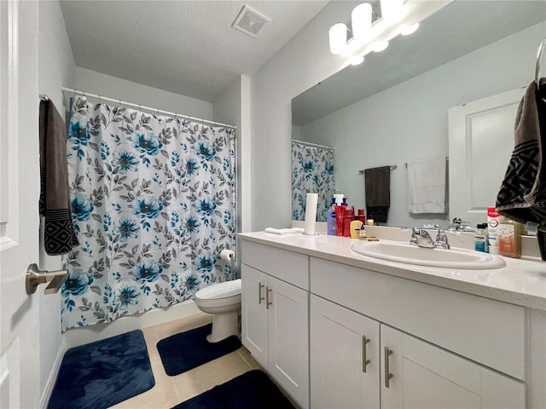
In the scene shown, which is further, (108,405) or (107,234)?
(107,234)

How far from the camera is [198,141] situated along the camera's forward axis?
6.98 feet

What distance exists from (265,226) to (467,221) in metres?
1.49

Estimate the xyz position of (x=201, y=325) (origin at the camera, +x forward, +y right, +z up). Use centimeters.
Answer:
(198, -63, -107)

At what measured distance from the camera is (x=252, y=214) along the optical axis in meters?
2.33

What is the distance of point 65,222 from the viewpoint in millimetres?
1140

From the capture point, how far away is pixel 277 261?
47.3 inches

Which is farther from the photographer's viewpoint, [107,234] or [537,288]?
[107,234]

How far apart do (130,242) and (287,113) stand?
1670 millimetres

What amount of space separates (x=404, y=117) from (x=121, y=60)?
2402 mm

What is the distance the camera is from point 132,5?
4.96 feet

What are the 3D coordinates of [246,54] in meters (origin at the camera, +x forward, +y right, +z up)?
(2.00, -0.24, 1.34)

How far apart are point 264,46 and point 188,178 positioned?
1.33 m

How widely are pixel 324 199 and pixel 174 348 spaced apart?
5.07 feet

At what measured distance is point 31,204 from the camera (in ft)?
1.72

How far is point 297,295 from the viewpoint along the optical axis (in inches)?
41.8

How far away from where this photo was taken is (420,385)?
2.13 feet

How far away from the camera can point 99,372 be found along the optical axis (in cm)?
141

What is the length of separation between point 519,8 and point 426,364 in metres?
1.30

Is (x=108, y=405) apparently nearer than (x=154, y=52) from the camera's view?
Yes

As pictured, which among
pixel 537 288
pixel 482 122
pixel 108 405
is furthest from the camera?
pixel 108 405

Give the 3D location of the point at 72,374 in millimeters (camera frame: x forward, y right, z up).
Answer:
(1388, -1244, -1058)

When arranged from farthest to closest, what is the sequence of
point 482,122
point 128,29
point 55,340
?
point 128,29 → point 55,340 → point 482,122
